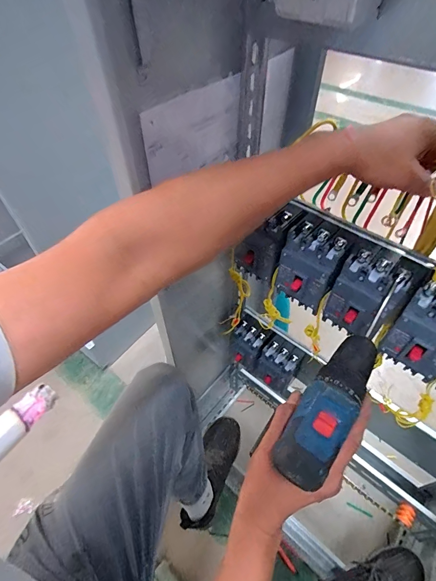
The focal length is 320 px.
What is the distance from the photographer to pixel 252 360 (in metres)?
0.72

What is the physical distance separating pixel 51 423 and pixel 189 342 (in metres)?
0.75

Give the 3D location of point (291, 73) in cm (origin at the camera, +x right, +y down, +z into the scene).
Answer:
(11.1, -32.6, 48.4)

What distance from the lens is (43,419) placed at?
114.4 centimetres

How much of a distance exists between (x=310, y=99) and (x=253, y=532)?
578 millimetres

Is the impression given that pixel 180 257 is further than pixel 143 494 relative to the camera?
No

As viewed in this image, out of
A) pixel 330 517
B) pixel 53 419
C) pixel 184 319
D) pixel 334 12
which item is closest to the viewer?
pixel 334 12

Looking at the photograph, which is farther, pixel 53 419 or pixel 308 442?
pixel 53 419

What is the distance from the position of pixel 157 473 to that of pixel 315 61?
2.160ft

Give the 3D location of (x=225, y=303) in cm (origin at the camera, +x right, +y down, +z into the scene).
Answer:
(1.6, 3.1, 74.4)

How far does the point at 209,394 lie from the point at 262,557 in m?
0.89

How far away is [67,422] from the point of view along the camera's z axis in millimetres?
1190

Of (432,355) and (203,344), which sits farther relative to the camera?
(203,344)

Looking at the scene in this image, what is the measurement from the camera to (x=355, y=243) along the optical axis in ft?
1.38

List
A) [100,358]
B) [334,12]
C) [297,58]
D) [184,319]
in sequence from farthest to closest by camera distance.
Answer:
[100,358], [184,319], [297,58], [334,12]

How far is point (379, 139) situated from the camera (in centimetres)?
32.6

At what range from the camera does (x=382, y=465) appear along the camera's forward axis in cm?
103.6

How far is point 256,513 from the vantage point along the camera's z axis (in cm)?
31.2

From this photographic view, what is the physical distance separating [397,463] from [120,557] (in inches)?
37.78

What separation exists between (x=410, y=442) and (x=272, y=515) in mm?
557

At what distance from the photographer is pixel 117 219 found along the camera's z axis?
27.3cm

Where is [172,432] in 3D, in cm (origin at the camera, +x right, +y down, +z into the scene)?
(-7.4, 23.3, 52.8)

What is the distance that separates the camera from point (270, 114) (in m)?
0.52
